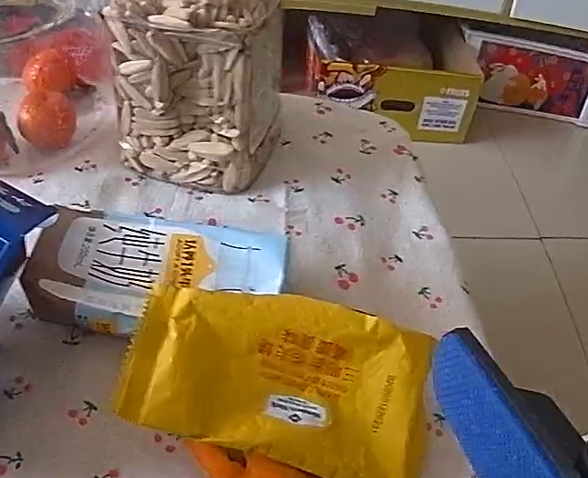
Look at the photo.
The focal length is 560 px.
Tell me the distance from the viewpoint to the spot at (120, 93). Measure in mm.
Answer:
~290 mm.
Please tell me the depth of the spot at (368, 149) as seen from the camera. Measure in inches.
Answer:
~14.4 in.
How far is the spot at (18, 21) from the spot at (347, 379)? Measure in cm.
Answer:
~25.2 cm.
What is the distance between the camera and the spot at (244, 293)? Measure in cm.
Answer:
~22.1 cm.
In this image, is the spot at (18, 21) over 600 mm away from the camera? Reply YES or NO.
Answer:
NO.
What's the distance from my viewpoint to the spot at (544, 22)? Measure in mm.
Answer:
~838 mm.
